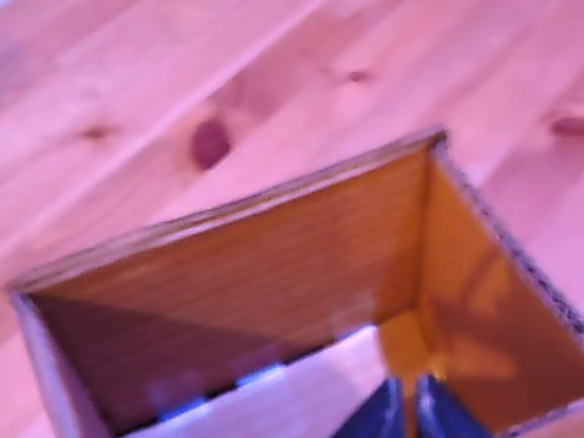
Question: Depth to pixel (76, 138), please. Report lengths in cm. Just the number.
Answer: 50.2

Question: does pixel (81, 240) sit further than 23 centimetres away from the lens
Answer: Yes

Question: Check whether the distance from the camera to pixel (313, 131) is below 36 centimetres.
Answer: No

